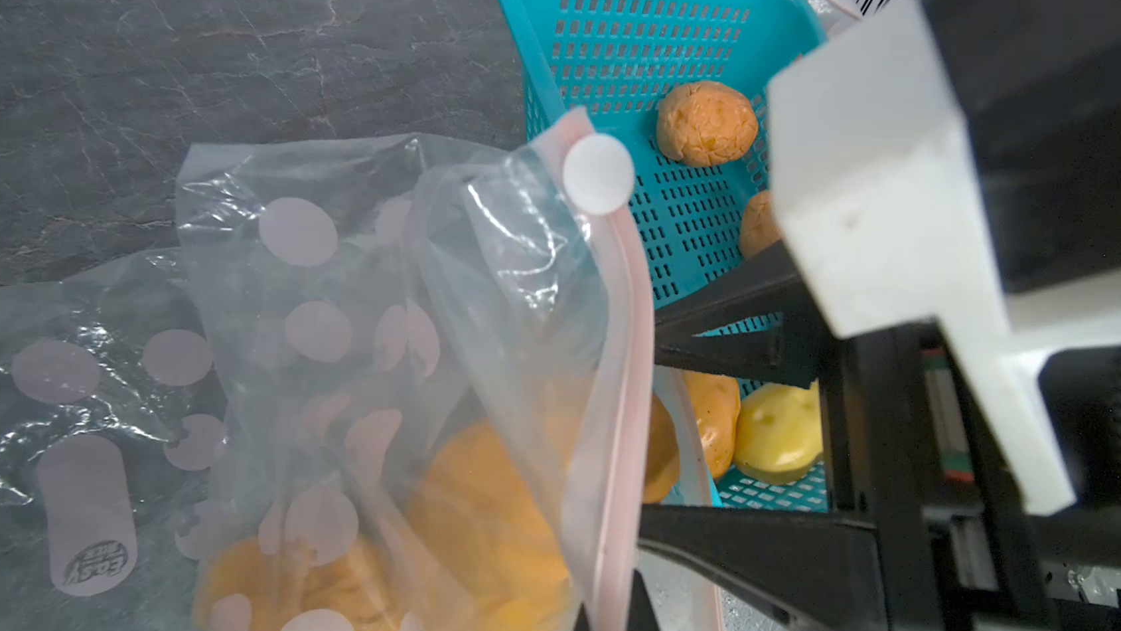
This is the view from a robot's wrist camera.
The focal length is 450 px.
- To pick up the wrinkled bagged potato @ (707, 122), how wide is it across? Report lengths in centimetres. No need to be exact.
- 8 cm
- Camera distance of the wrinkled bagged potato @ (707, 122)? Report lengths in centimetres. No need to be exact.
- 35 cm
